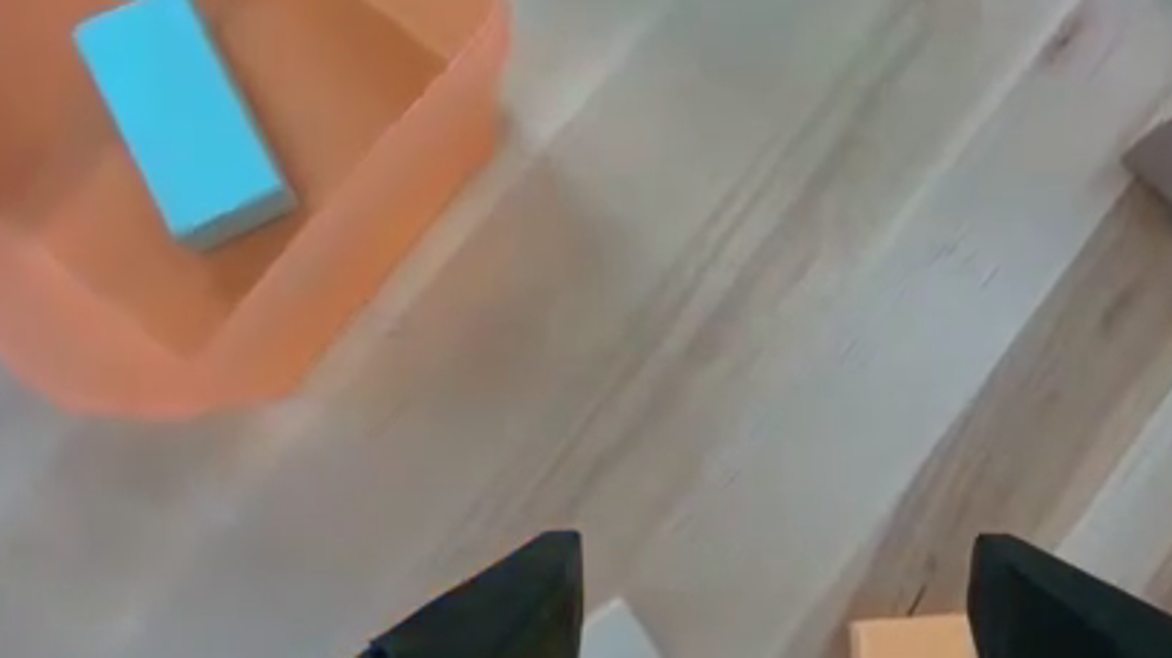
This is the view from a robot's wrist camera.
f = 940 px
The teal block at pixel (x=223, y=194): how wide (millimetres)? Use a full sentence.
To grasp the teal block at pixel (x=223, y=194), the gripper must open about 30 mm.
What size is the teal block at pixel (x=223, y=194) along its longest edge (millimetres)? Use a full sentence.
End to end, the teal block at pixel (x=223, y=194) spans about 64 mm.
